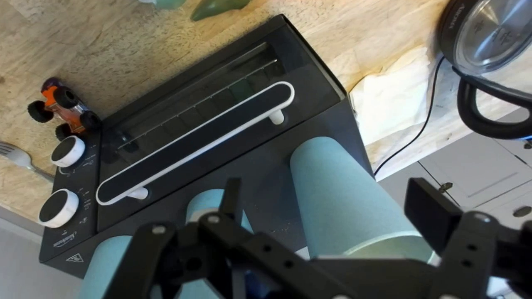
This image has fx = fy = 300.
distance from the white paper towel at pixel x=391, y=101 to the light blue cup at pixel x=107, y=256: 50.1 cm.
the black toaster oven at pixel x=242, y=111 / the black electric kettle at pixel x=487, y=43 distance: 42.6 cm.
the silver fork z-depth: 44.9 cm.
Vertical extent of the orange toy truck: 4.9 cm.
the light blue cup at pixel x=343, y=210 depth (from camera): 21.9 cm.
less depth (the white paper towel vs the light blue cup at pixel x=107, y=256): The light blue cup.
